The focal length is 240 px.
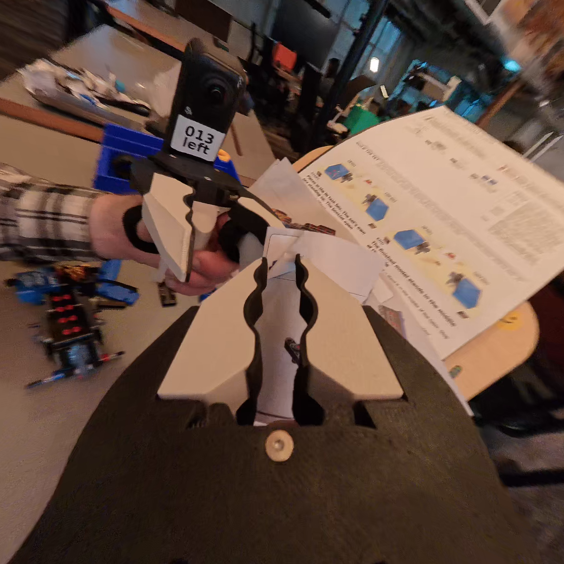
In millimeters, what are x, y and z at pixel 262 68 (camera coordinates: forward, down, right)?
(3909, -3521, -318)

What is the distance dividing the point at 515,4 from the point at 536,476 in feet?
22.08

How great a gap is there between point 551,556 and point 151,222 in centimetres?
231.4

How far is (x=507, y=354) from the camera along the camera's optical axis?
0.730ft

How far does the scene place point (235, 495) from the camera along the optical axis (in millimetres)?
43

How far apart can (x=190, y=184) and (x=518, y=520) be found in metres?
2.19

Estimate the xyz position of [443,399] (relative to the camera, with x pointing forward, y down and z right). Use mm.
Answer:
(62, 31, 42)

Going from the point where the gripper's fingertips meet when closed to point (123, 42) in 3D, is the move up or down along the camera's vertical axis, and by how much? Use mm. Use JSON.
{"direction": "up", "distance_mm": 1152}

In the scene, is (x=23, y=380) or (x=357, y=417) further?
(x=23, y=380)

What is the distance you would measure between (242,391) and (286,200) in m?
0.28

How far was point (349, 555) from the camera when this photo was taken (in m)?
0.04

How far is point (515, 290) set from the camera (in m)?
0.23

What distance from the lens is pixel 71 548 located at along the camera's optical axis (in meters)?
0.04

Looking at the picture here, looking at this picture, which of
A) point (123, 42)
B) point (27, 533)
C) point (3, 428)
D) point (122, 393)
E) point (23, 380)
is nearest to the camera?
point (122, 393)

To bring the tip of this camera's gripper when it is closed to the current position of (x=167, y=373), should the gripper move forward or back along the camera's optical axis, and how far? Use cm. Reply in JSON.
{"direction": "back", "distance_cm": 8.4}

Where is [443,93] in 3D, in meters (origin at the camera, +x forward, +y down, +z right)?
(1.723, -1.374, 1.175)

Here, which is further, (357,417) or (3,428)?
(3,428)

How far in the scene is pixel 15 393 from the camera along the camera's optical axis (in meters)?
0.27

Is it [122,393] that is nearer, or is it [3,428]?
[122,393]

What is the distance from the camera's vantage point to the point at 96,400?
0.967 ft

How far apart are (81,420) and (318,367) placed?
0.35 metres

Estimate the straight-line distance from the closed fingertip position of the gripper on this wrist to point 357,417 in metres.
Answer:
0.10

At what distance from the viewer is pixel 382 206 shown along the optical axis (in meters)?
0.29

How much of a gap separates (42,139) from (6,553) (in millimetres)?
722

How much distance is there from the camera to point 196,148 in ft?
0.70

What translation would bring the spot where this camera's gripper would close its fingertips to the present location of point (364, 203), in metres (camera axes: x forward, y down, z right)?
(0.143, -0.083, 0.102)

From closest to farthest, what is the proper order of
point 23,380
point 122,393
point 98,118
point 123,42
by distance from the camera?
1. point 122,393
2. point 23,380
3. point 98,118
4. point 123,42
